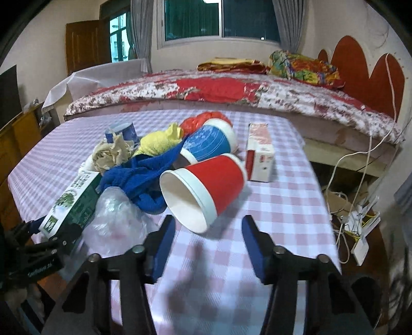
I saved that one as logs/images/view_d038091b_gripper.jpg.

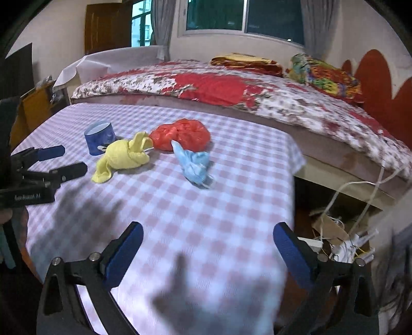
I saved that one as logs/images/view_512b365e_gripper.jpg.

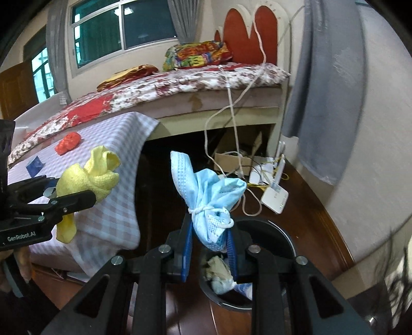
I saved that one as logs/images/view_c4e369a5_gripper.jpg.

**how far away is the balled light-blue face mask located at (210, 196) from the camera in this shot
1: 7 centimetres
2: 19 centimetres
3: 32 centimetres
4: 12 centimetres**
4

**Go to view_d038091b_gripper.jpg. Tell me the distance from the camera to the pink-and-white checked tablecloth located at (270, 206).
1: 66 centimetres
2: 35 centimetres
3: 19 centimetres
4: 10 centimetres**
3

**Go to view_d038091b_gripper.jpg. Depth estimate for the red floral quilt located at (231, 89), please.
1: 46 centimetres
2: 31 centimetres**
1

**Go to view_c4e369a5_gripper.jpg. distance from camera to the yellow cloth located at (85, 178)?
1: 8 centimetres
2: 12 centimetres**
2

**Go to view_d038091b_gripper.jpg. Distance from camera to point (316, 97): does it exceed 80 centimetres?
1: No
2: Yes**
1

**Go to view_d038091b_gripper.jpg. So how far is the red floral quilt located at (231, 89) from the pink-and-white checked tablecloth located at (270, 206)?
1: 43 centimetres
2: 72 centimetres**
1

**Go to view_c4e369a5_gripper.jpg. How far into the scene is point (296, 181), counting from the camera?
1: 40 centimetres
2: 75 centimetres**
2

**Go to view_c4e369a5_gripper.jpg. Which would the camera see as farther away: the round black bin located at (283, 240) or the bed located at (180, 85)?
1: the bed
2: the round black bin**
1

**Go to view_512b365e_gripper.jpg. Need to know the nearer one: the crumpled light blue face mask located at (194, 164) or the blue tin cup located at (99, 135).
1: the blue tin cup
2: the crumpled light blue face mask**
2

